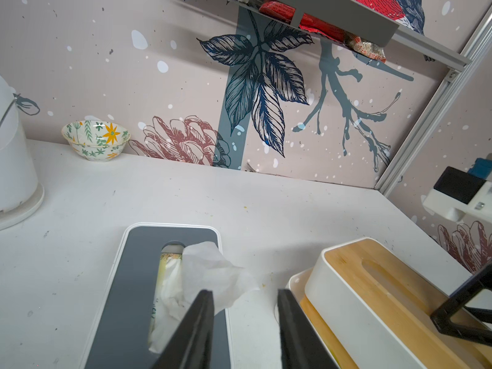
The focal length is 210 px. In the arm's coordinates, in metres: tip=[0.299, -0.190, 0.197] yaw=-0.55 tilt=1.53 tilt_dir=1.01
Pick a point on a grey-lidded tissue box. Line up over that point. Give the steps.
Grey-lidded tissue box: at (134, 272)
Where the gripper would land: below the picture
Error right in the picture ≈ -0.091 m
Error up in the picture ≈ 0.092 m
Picture right, in the arm's axes = (cos(yaw), sin(yaw)) = (cos(-0.55), sin(-0.55)) = (0.853, -0.523)
Picture up, in the arm's axes = (-sin(yaw), cos(yaw)) = (0.523, 0.853)
Move = error right × picture right + error up × picture up = -0.091 × (0.853, -0.523) + 0.092 × (0.523, 0.853) = (-0.030, 0.126) m
Target = tip + move = (0.299, -0.190) + (-0.030, 0.126) = (0.269, -0.064) m
Distance to move = √((-0.030)² + 0.126²) = 0.130 m
Already lined up (within 0.02 m)? 0.130 ≥ 0.02, so no
